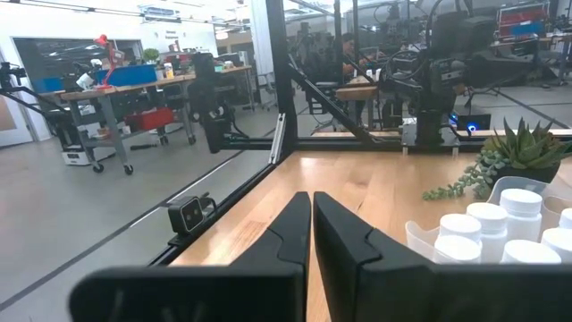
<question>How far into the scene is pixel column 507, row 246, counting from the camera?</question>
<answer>About 25.3 cm</answer>
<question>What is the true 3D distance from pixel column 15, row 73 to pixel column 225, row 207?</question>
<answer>About 438.1 cm</answer>
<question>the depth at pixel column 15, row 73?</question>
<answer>About 342.5 cm</answer>
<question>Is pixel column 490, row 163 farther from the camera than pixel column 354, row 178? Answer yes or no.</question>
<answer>No</answer>
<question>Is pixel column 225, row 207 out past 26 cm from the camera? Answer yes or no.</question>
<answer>Yes</answer>
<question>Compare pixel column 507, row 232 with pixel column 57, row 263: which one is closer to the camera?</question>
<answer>Pixel column 507, row 232</answer>
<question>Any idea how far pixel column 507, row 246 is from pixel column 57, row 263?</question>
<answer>About 234.7 cm</answer>
